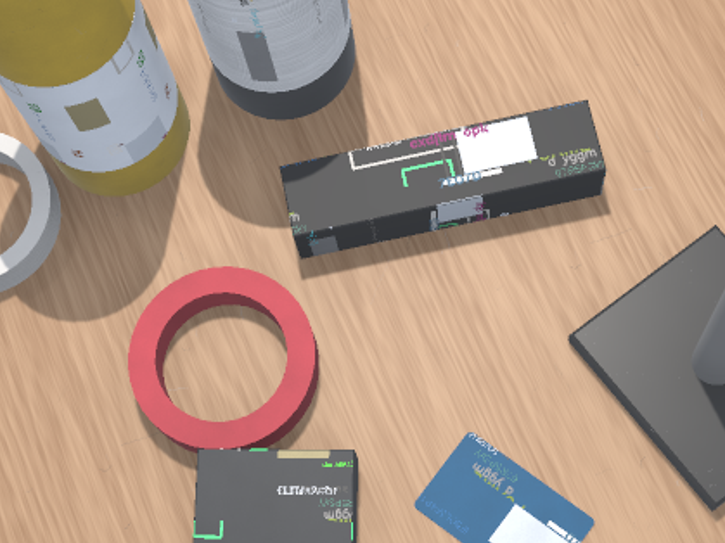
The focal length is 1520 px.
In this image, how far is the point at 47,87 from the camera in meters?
0.774

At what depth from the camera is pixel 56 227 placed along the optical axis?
91.1cm

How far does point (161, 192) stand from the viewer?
36.20 inches

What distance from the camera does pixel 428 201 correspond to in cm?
86.2

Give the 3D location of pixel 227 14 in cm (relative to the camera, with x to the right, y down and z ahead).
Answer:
(-7.1, -13.5, 80.4)

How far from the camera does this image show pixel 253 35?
2.698ft

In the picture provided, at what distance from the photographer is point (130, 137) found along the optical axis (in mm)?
854

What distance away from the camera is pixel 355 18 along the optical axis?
94.6cm

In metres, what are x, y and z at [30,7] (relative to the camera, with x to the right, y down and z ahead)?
(-0.153, -0.122, 0.700)

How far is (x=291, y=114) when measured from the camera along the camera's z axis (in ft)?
3.026

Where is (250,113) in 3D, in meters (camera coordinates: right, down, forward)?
(-0.069, -0.097, 0.932)

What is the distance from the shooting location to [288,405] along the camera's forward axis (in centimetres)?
84.7
